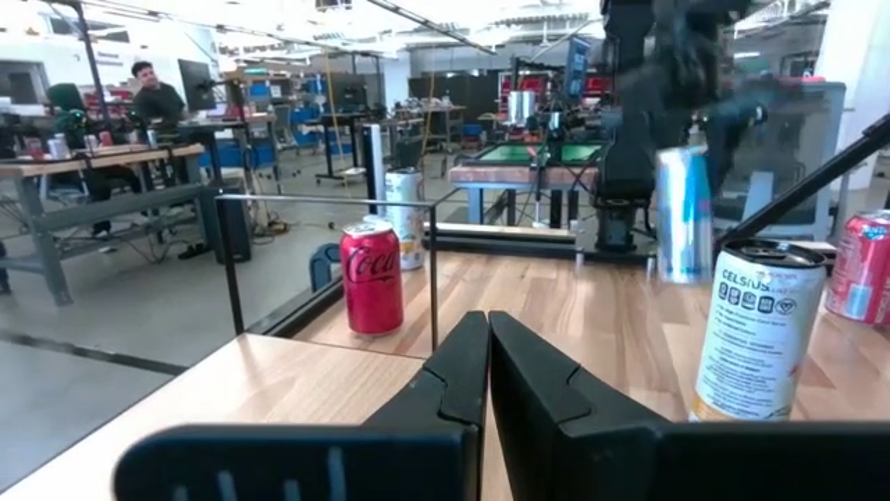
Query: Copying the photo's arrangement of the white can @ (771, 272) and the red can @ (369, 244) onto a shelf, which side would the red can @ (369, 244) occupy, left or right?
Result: Left
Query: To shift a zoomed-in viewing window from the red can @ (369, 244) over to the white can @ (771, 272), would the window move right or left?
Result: Right
